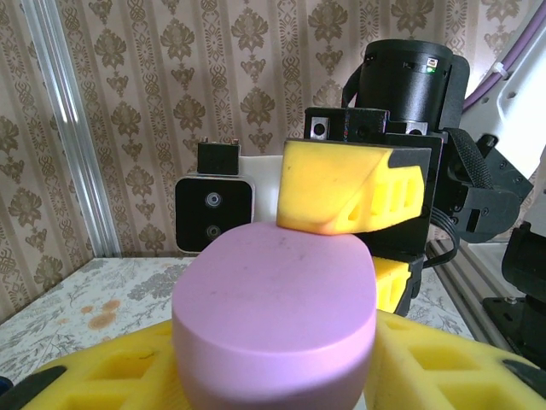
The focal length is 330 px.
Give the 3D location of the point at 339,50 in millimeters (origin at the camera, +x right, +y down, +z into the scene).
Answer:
(114, -276, 591)

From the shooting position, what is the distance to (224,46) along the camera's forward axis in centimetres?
61.8

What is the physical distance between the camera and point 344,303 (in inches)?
2.48

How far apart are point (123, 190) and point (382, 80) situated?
2.223 feet

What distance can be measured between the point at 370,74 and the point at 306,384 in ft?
0.68

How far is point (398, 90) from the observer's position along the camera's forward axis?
0.21 meters

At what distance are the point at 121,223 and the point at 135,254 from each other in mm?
82

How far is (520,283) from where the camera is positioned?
13.52 inches

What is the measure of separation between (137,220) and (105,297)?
0.738 ft

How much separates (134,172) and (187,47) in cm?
28.8

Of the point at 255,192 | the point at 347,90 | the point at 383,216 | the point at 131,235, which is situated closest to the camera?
the point at 383,216

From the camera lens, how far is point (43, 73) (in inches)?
25.51

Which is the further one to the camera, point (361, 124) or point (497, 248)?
point (497, 248)

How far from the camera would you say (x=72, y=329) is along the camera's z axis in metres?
0.50

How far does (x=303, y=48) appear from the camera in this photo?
0.60 meters

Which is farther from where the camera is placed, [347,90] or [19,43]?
[19,43]

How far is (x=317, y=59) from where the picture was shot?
600 mm

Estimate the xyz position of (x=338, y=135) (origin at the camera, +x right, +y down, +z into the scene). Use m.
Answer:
(0.030, -0.034, 0.161)

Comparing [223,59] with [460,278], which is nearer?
[460,278]

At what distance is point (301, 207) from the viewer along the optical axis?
87 mm

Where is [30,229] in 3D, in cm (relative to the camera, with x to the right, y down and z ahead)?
(-45.6, 4.4, 61.1)

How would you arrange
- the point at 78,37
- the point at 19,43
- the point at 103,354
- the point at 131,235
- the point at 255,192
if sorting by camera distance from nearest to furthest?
the point at 103,354, the point at 255,192, the point at 19,43, the point at 78,37, the point at 131,235

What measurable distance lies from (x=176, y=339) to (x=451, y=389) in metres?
0.05
